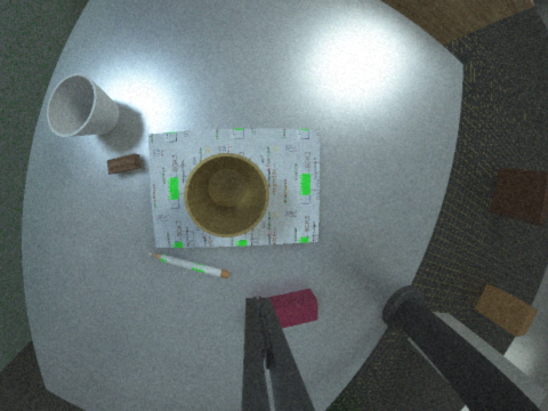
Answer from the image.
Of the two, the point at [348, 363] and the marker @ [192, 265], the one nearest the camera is the marker @ [192, 265].
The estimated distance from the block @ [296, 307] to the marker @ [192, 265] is 15.5 centimeters.
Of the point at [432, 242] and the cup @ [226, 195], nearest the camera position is the cup @ [226, 195].
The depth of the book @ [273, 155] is 29.0 centimeters.
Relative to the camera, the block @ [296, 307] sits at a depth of 31.4 centimeters.
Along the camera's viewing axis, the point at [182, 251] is 31.1 centimeters out.
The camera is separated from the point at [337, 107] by 31.6 centimeters.
